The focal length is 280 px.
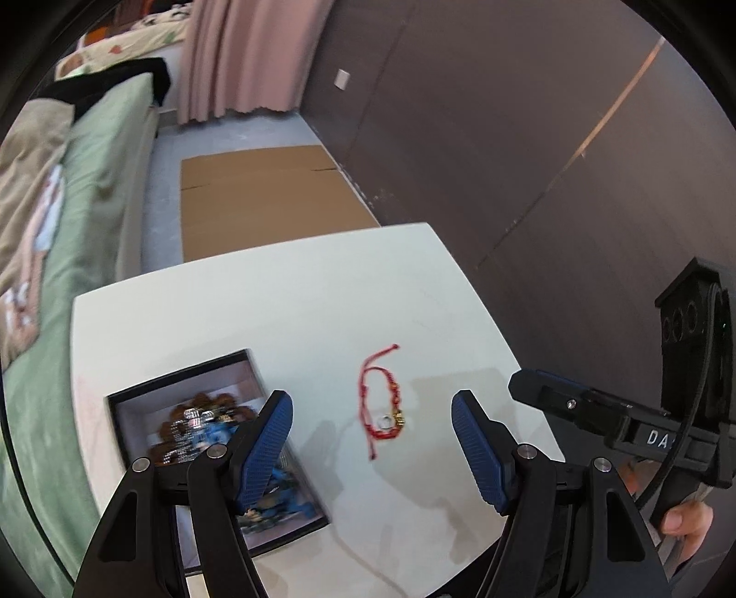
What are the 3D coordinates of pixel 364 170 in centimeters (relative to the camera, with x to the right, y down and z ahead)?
(-2.4, -58.3, 99.7)

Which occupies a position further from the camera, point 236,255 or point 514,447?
point 236,255

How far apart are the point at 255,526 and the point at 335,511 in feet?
0.200

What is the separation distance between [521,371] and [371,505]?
0.149 meters

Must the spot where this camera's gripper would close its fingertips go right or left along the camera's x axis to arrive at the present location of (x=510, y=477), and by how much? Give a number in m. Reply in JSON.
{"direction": "right", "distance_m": 0.040}

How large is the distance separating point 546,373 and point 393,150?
0.928m

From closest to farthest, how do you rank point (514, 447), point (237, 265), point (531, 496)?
point (531, 496) < point (514, 447) < point (237, 265)

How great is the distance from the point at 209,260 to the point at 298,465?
0.205 meters

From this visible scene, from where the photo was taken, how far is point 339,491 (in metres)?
0.184

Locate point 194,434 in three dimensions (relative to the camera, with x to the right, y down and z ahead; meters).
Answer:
(-0.113, 0.074, 0.146)

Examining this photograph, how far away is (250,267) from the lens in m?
0.250

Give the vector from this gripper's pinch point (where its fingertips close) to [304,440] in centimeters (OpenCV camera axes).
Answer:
(-4.9, 5.7, 6.5)

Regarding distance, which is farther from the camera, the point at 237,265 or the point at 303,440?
the point at 237,265

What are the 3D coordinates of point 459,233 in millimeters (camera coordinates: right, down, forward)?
(246, -236, 728)

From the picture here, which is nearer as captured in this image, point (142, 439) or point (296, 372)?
point (142, 439)

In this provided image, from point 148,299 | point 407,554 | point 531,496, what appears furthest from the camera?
point 148,299

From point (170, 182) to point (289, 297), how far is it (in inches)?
40.77

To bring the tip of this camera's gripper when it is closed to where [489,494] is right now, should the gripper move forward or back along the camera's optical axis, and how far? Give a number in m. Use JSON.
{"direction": "back", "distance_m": 0.062}

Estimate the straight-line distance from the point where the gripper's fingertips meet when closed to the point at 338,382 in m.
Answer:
0.102

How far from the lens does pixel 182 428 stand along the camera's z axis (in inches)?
5.91

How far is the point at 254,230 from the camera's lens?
32.46 inches

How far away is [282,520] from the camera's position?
153mm

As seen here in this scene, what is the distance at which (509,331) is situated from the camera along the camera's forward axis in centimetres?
67.2

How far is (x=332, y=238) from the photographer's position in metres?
0.300

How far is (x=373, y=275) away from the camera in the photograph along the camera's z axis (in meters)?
0.293

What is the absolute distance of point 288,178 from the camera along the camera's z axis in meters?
1.000

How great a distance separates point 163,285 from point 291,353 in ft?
0.458
